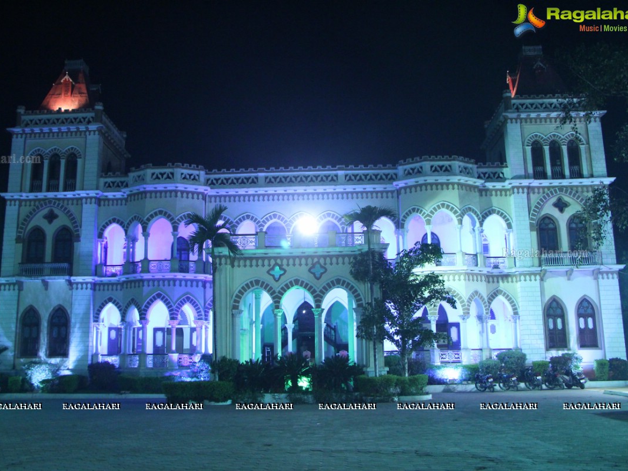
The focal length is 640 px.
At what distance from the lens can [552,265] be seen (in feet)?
105

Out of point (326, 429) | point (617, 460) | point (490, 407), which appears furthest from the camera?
point (490, 407)

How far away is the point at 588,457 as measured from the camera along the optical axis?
1085cm

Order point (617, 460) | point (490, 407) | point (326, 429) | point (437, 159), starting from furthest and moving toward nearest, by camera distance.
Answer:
point (437, 159), point (490, 407), point (326, 429), point (617, 460)

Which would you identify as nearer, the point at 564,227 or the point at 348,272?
the point at 348,272

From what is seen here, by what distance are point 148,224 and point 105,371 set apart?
7.51 metres

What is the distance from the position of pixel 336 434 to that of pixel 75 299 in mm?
22811

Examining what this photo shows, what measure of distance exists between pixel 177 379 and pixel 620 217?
65.3ft

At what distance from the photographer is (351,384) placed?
2266 centimetres

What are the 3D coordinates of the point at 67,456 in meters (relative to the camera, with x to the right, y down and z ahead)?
(-4.45, 4.00, 11.46)

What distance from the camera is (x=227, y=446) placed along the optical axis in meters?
12.3

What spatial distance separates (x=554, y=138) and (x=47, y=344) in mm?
28377

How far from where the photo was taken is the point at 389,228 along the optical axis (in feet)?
112

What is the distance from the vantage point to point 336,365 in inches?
872

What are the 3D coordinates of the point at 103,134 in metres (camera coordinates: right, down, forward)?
(-11.49, -5.50, 34.61)

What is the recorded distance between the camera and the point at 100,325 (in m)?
32.8

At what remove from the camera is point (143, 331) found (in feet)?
104

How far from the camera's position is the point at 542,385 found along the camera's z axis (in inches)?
1101

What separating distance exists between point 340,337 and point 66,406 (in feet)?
52.1

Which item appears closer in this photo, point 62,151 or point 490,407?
point 490,407

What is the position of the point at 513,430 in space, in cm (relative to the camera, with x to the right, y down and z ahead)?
(440, 431, 1420)

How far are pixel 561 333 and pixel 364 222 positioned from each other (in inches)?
550

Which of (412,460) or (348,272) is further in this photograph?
(348,272)
